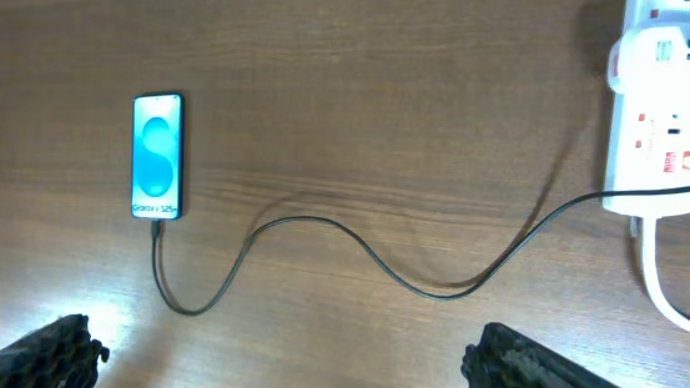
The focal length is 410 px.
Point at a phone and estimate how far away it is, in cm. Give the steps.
Pixel: (159, 109)
Endpoints: (156, 219), (159, 94)
Span in the image = √((159 - 156)² + (219 - 94)²) = 125 px
True span ≈ 16.0 cm
Depth = focal length · true span / span in the image = 410 · 16.0 / 125 = 52.5 cm
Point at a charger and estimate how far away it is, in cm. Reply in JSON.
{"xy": [649, 54], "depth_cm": 31.1}
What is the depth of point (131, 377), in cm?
53.7
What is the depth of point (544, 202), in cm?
38.4
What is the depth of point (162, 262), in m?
0.523
